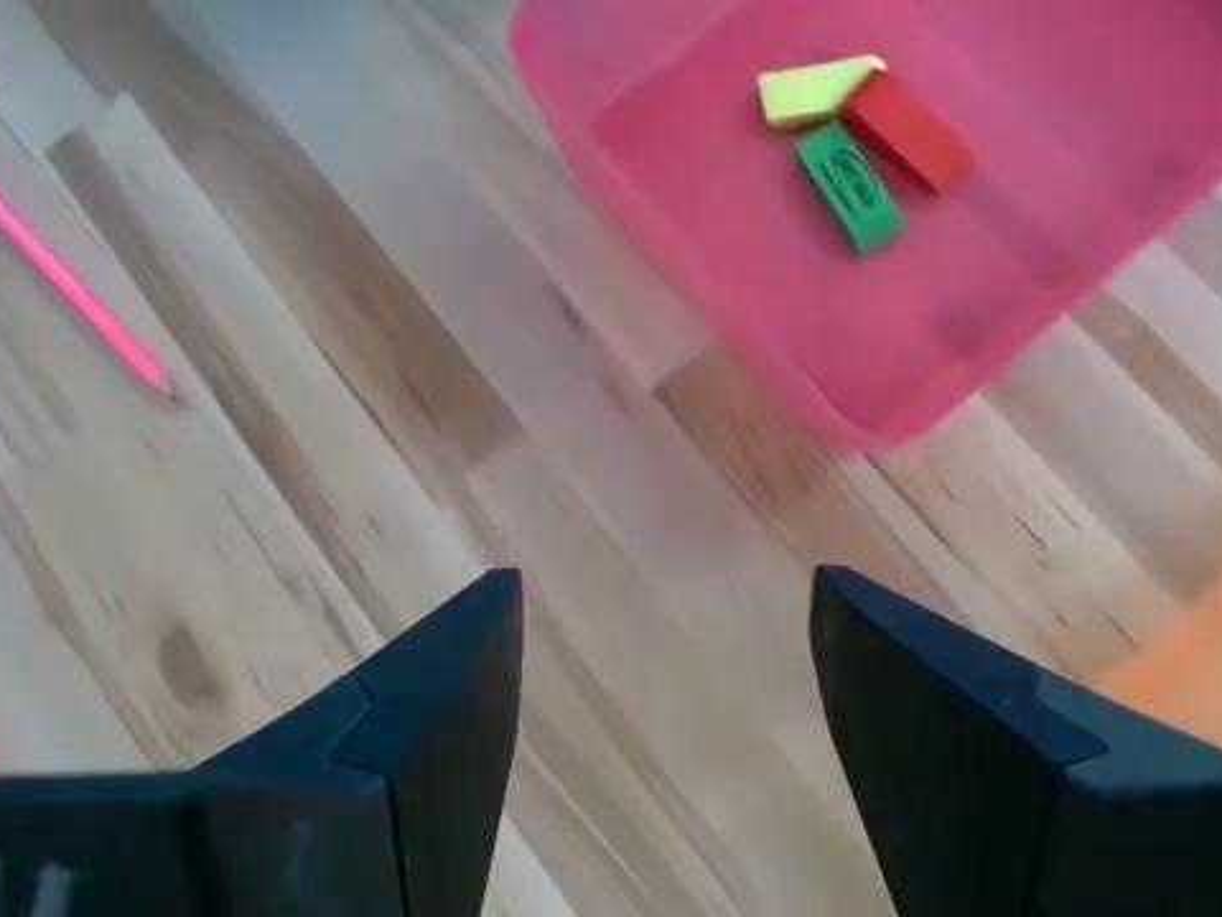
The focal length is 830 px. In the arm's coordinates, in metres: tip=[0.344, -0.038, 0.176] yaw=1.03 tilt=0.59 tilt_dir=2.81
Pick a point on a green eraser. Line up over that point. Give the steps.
Green eraser: at (851, 189)
Where the gripper would land: (702, 626)
Gap right in the image ≈ 0.059 m
Gap up in the image ≈ 0.158 m
Image right, in the arm's axes = (cos(yaw), sin(yaw)) = (cos(1.03), sin(1.03)) = (0.515, 0.857)
Image up, in the arm's axes = (-sin(yaw), cos(yaw)) = (-0.857, 0.515)
Move = gap right × image right + gap up × image up = 0.059 × (0.515, 0.857) + 0.158 × (-0.857, 0.515) = (-0.105, 0.132) m
Goal = tip + move = (0.344, -0.038) + (-0.105, 0.132) = (0.239, 0.094) m
Length of the move = √((-0.105)² + 0.132²) = 0.169 m
Already lined up (within 0.02 m)? 0.169 ≥ 0.02, so no
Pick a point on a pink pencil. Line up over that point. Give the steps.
Pink pencil: at (44, 255)
Where the gripper would land: (702, 626)
Gap right in the image ≈ -0.267 m
Gap up in the image ≈ 0.150 m
Image right, in the arm's axes = (cos(yaw), sin(yaw)) = (cos(1.03), sin(1.03)) = (0.515, 0.857)
Image up, in the arm's axes = (-sin(yaw), cos(yaw)) = (-0.857, 0.515)
Move = gap right × image right + gap up × image up = -0.267 × (0.515, 0.857) + 0.150 × (-0.857, 0.515) = (-0.266, -0.152) m
Goal = tip + move = (0.344, -0.038) + (-0.266, -0.152) = (0.078, -0.190) m
Length of the move = √((-0.266)² + (-0.152)²) = 0.306 m
Already lined up (within 0.02 m)? 0.306 ≥ 0.02, so no
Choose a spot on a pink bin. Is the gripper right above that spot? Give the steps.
Pink bin: at (1093, 233)
Where the gripper would land: (702, 626)
Gap right in the image ≈ 0.146 m
Gap up in the image ≈ 0.141 m
Image right, in the arm's axes = (cos(yaw), sin(yaw)) = (cos(1.03), sin(1.03)) = (0.515, 0.857)
Image up, in the arm's axes = (-sin(yaw), cos(yaw)) = (-0.857, 0.515)
Move = gap right × image right + gap up × image up = 0.146 × (0.515, 0.857) + 0.141 × (-0.857, 0.515) = (-0.046, 0.198) m
Goal = tip + move = (0.344, -0.038) + (-0.046, 0.198) = (0.298, 0.160) m
Length of the move = √((-0.046)² + 0.198²) = 0.203 m
Lined up (within 0.02 m)? 0.203 ≥ 0.02, so no
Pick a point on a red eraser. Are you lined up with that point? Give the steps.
Red eraser: at (907, 128)
Where the gripper would land: (702, 626)
Gap right in the image ≈ 0.079 m
Gap up in the image ≈ 0.179 m
Image right, in the arm's axes = (cos(yaw), sin(yaw)) = (cos(1.03), sin(1.03)) = (0.515, 0.857)
Image up, in the arm's axes = (-sin(yaw), cos(yaw)) = (-0.857, 0.515)
Move = gap right × image right + gap up × image up = 0.079 × (0.515, 0.857) + 0.179 × (-0.857, 0.515) = (-0.113, 0.160) m
Goal = tip + move = (0.344, -0.038) + (-0.113, 0.160) = (0.231, 0.122) m
Length of the move = √((-0.113)² + 0.160²) = 0.196 m
Lined up (within 0.02 m)? 0.196 ≥ 0.02, so no
